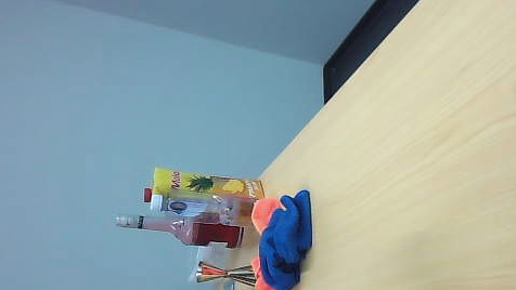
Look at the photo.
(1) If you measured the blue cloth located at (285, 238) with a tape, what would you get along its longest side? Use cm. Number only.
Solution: 17.1
